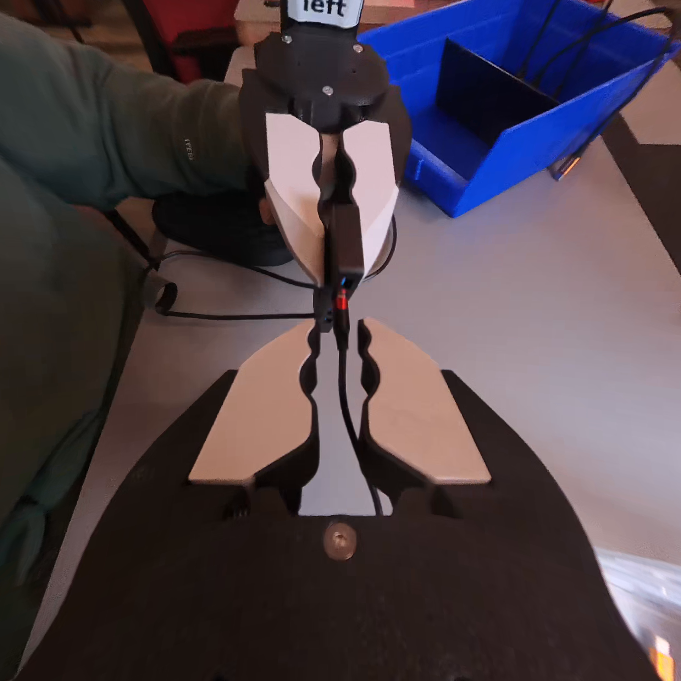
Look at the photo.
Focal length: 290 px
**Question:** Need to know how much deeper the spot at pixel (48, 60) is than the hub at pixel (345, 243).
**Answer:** 12.6 cm

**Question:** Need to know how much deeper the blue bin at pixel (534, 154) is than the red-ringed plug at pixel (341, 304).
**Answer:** 18.4 cm

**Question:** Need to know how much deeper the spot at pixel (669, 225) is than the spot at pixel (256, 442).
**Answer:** 26.3 cm

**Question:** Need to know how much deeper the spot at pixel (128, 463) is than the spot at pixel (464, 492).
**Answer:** 16.5 cm

